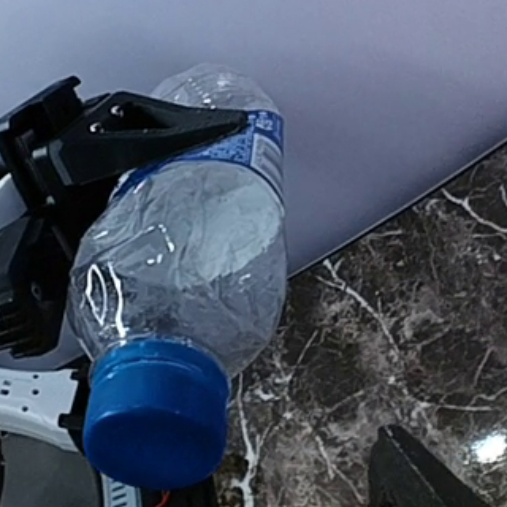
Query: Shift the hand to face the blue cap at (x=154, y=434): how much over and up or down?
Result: 0.6cm to the left / 0.1cm up.
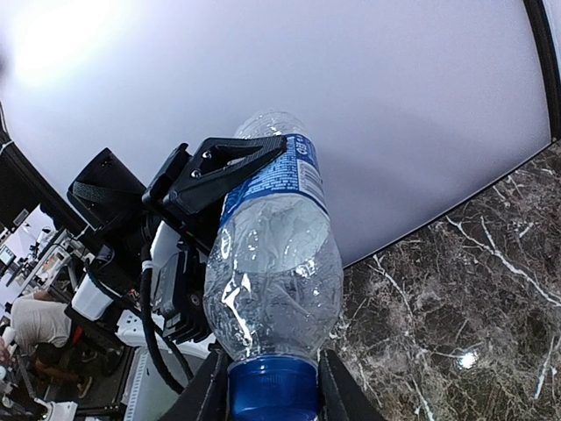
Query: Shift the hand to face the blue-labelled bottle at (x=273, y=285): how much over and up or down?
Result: 0.0cm to the right / 1.5cm up.
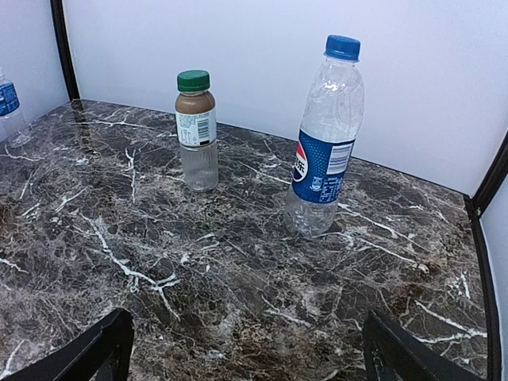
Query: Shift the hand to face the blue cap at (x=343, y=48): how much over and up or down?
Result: 7.9cm to the right / 11.1cm up.
